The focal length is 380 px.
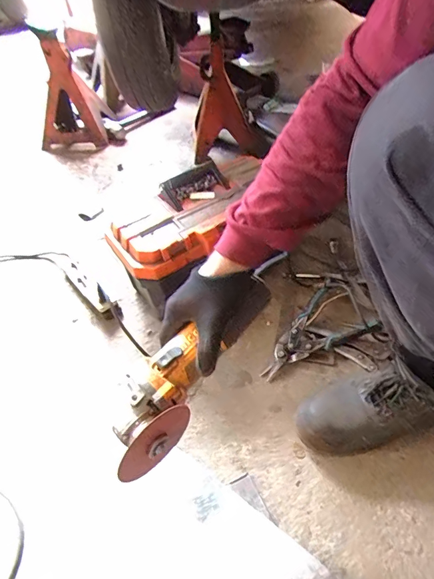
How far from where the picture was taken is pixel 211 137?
48.32 inches

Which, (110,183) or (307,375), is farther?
(110,183)

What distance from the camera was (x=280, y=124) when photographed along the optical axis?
59.24 inches

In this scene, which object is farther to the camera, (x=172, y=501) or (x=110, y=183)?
(x=110, y=183)

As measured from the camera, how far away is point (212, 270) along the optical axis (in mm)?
464

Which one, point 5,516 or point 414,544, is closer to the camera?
point 414,544

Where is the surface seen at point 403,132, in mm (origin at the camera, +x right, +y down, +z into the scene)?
(141, -119, 287)

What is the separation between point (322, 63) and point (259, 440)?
166.2 centimetres

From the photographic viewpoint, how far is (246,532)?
54.0 centimetres

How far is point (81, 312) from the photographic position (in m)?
0.87

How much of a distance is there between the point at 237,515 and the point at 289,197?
0.46 meters

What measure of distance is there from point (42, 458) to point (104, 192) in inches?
34.80

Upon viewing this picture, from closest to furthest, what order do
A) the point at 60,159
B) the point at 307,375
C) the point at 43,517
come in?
the point at 43,517, the point at 307,375, the point at 60,159

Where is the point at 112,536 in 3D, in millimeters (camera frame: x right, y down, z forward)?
(-151, 356, 548)

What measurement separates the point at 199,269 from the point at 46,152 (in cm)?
129.7

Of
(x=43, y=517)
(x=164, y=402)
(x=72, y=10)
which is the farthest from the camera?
(x=72, y=10)

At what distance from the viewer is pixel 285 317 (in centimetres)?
79.4

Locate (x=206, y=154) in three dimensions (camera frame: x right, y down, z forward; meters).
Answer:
(-0.034, -0.442, 1.247)

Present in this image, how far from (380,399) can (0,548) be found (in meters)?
0.59

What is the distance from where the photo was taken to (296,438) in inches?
24.49

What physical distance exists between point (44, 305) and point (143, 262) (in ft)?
1.10

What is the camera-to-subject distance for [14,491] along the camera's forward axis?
0.59 m

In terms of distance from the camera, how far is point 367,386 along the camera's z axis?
0.59 meters
